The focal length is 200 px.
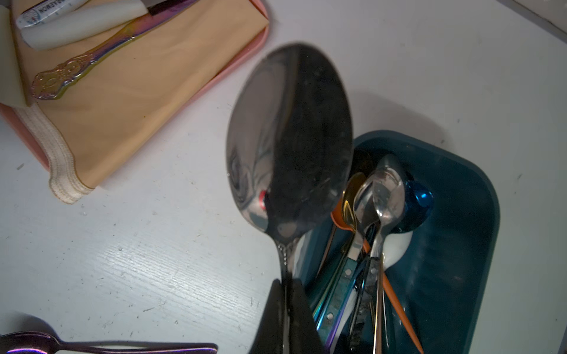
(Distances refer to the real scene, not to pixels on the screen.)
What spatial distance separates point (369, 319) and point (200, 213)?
0.209 m

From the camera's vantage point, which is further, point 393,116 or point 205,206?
point 393,116

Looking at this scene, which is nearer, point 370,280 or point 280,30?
point 370,280

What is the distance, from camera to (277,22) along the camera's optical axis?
0.225m

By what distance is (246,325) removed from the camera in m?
0.219

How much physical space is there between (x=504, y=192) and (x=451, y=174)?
14.0 cm

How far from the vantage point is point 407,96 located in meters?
0.247

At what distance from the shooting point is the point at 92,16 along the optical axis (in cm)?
18.8

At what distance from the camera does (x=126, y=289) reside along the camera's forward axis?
8.11 inches

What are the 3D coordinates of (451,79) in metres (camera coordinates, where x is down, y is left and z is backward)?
(-0.115, -0.218, -0.254)

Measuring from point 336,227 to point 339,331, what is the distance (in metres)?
0.100

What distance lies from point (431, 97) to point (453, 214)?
5.40 inches

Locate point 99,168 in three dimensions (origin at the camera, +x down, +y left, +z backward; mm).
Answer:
(-6, 160, -174)

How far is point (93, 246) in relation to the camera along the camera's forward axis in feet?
0.665

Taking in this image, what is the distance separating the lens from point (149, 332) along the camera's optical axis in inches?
8.18

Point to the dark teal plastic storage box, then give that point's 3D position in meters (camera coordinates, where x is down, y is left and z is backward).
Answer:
(460, 189), at (0.013, -0.182, -0.202)

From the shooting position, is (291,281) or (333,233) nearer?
(291,281)

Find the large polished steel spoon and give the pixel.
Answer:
(288, 137)

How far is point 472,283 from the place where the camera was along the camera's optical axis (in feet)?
0.597
